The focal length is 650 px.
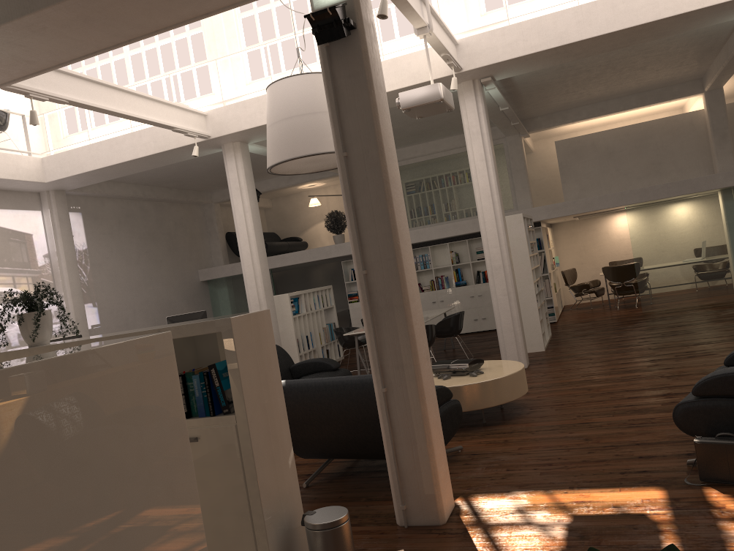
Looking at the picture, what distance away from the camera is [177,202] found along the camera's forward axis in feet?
62.1

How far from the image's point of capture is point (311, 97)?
27.4 ft

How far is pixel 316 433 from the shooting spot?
20.7 ft

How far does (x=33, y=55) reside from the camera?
7.10m

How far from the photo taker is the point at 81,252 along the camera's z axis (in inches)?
601

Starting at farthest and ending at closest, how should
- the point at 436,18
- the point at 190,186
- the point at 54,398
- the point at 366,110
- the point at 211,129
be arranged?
the point at 190,186
the point at 211,129
the point at 436,18
the point at 366,110
the point at 54,398

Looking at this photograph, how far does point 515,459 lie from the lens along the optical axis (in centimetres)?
638

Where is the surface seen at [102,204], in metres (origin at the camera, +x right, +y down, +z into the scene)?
(-6.60, -1.77, 16.18)

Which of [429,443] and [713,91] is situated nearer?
[429,443]

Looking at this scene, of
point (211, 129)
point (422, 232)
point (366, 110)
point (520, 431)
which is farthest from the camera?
point (422, 232)

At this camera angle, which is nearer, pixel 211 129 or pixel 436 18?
pixel 436 18

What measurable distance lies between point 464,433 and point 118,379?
521 centimetres

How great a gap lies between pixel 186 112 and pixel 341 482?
7553 millimetres

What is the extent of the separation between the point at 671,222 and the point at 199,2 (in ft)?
41.9

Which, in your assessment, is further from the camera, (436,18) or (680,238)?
(680,238)

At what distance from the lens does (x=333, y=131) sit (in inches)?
205

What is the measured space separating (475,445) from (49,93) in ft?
22.8

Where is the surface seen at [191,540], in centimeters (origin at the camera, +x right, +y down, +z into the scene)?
(-96, 145, 354)

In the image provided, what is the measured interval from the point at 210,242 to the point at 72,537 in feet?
59.3

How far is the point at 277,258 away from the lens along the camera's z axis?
18.6 meters

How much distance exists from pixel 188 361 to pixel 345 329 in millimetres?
9247

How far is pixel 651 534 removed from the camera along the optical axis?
437 cm

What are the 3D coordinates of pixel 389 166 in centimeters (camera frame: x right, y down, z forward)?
(18, -87, 516)
